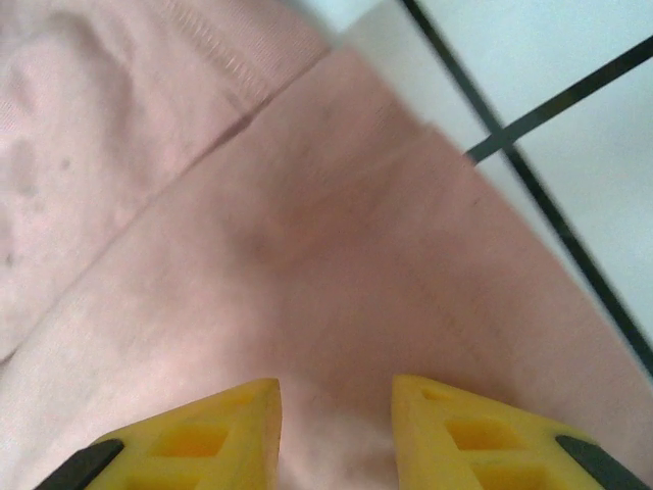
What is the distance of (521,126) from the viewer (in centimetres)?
9.3

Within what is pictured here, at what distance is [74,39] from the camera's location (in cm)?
14.0

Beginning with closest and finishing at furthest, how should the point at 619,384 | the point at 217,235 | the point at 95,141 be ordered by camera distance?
the point at 619,384 < the point at 217,235 < the point at 95,141

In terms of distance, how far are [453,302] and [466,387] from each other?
0.064ft

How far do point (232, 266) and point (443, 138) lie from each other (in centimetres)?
6.6

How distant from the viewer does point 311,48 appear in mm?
111

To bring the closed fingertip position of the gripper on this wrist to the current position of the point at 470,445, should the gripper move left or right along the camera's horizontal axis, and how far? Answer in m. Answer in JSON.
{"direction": "right", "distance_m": 0.024}

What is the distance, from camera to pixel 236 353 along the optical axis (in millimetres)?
113

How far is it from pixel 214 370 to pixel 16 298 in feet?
0.29

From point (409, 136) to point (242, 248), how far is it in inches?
2.11

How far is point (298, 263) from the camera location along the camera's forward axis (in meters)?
0.11

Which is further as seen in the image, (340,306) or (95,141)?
(95,141)

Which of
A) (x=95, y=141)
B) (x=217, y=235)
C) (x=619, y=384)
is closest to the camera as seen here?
(x=619, y=384)

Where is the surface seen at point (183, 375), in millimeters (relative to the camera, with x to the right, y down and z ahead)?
(-43, 38, 121)

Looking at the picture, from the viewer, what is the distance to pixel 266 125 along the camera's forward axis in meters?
0.11

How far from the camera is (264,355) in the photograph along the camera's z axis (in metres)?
0.11

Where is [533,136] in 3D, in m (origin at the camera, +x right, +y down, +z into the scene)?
(0.048, -0.026, 0.092)

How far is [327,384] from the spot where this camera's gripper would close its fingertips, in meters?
0.01

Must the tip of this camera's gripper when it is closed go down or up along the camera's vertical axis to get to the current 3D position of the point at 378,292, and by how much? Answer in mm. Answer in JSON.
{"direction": "up", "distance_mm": 24}

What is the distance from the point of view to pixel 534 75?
0.302ft

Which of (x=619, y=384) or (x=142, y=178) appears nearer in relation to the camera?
(x=619, y=384)

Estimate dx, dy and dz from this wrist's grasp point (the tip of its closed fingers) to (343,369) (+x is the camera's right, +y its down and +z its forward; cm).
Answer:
(0.2, -0.4, 0.8)

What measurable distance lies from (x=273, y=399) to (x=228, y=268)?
42 mm

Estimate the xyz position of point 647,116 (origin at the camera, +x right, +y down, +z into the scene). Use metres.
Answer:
(0.068, -0.028, 0.085)

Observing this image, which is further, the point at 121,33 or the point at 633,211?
the point at 121,33

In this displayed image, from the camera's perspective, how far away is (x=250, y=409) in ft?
0.24
